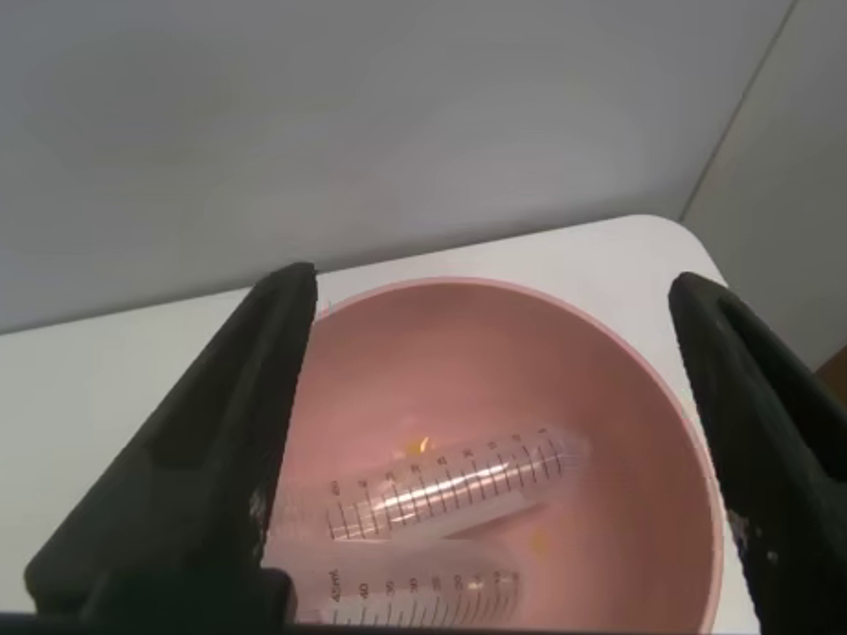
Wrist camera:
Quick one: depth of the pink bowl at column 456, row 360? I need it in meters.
0.231 meters.
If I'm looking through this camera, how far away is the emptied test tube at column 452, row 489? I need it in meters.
0.219 meters.
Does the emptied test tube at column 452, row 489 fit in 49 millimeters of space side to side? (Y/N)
Y.
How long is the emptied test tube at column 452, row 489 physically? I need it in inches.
4.4 inches.
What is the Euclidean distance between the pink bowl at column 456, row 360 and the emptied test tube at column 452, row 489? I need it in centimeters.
4.8 centimeters.
